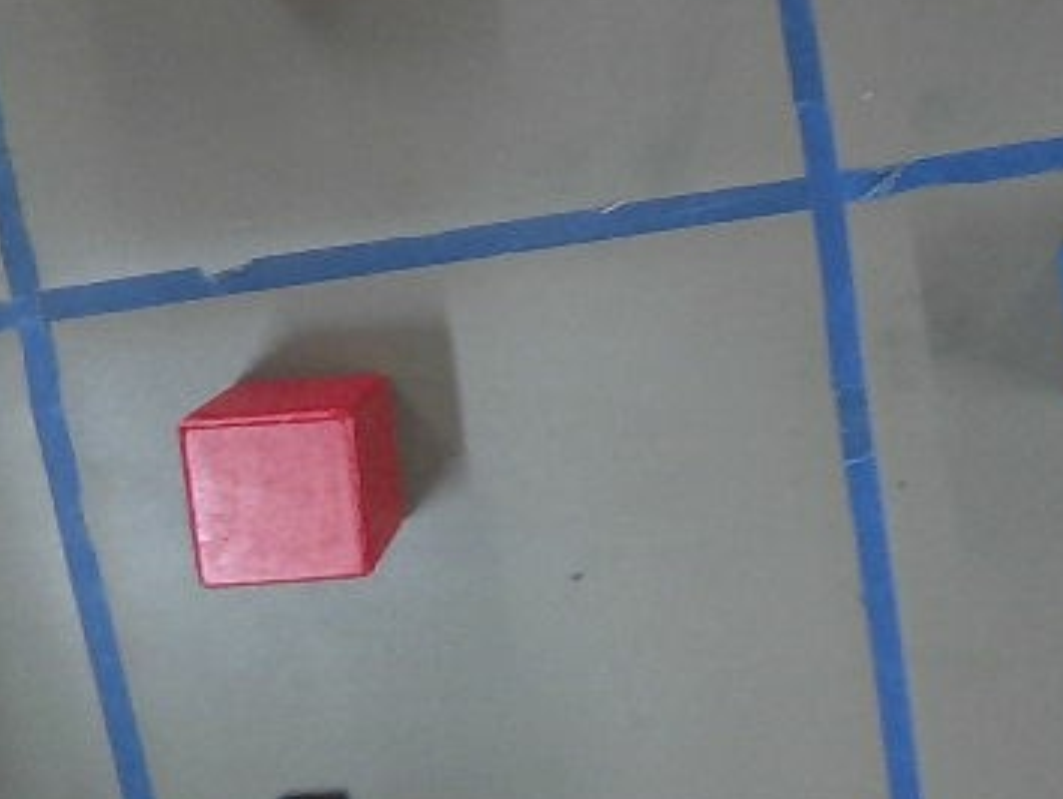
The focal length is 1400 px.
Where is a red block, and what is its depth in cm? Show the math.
Pixel: (295, 500)
Edges: (187, 488), (400, 473)
Span in pixels = √((400 − 187)² + (488 − 473)²) = 214 px
True span ≈ 6.2 cm
Distance = focal length × true span ÷ span in pixels = 1400 × 6.2 ÷ 214 = 40.6 cm
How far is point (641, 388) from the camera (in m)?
0.429
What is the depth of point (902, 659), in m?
0.442
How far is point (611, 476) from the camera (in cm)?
43.3
